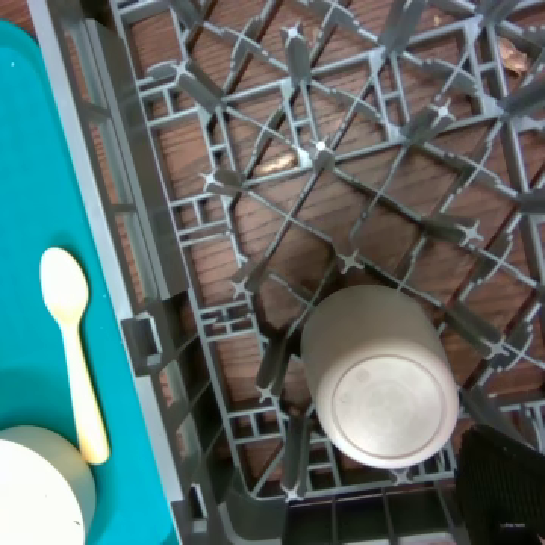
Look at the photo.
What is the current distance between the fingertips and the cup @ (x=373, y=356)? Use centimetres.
roughly 12.0 cm
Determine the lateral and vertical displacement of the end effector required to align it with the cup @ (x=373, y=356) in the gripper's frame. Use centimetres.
right: 6.0 cm; down: 4.3 cm
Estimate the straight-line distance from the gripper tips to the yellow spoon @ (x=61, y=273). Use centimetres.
roughly 26.9 cm
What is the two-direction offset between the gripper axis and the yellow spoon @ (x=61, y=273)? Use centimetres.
left: 11.2 cm; down: 7.1 cm
